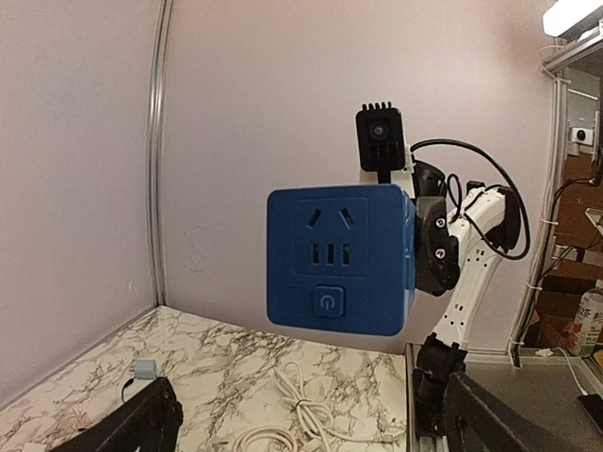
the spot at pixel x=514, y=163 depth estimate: 60 cm
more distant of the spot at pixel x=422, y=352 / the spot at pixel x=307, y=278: the spot at pixel x=422, y=352
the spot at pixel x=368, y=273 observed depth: 12 cm
